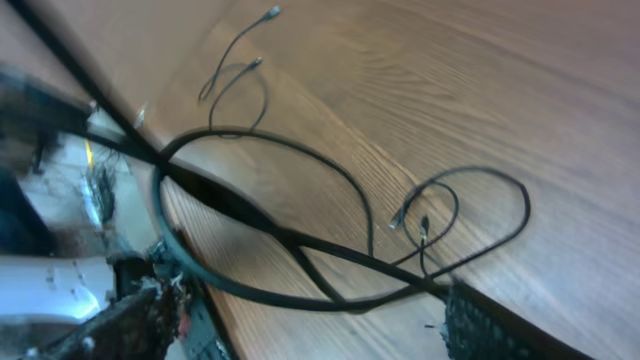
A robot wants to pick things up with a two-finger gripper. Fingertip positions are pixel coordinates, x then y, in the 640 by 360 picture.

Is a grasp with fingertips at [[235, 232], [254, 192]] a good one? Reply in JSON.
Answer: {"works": true}

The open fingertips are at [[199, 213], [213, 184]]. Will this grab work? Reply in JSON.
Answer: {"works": true}

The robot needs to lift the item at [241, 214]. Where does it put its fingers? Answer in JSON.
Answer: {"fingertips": [[237, 227], [252, 198]]}

